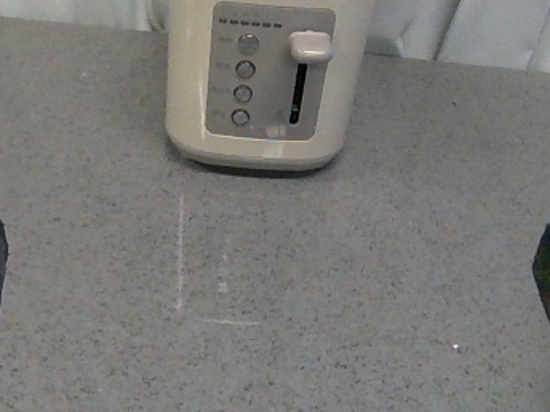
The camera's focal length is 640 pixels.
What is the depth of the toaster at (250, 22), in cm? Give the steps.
Physical size ≈ 13.9 cm
Edge pixels: (168, 16), (364, 32)
Size in the image = √((364 − 168)² + (32 − 16)²) = 197 px
Depth = focal length × physical size / size in the image = 640 × 13.9 / 197 = 45.2 cm
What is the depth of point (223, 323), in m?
0.40
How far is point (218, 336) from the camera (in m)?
0.39
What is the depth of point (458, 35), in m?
0.69
